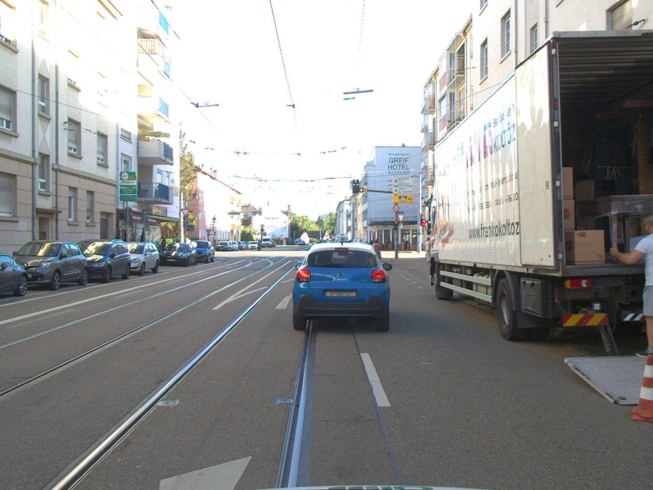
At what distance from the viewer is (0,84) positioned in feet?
84.5

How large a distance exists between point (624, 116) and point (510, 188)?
2157mm

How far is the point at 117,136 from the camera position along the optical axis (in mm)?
40226

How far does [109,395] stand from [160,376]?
0.95m

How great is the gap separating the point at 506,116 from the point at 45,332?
8.51m

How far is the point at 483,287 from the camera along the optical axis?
1293 centimetres

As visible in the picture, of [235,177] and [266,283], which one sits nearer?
[266,283]

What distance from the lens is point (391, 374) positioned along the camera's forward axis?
310 inches

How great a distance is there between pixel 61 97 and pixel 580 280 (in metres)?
29.3

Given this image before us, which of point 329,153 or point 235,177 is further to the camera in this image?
point 235,177

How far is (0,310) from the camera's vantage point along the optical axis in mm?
15812

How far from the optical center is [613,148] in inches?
447

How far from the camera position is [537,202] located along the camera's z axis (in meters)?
8.67

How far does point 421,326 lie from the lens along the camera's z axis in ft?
40.4

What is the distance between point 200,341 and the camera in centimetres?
1045

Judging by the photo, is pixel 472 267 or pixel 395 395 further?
pixel 472 267

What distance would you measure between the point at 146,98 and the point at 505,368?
147 ft

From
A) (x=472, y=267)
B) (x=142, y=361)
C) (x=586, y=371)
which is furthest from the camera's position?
(x=472, y=267)

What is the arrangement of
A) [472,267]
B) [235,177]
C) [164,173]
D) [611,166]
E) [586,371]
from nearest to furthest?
[586,371] < [611,166] < [472,267] < [235,177] < [164,173]

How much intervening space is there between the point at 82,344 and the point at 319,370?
14.1 feet

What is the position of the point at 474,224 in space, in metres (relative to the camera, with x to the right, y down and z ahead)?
(2.93, -0.39, 13.01)

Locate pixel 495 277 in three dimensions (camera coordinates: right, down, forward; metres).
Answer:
(3.02, 0.56, 11.73)

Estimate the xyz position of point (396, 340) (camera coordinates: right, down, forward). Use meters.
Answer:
(1.13, 1.46, 10.57)
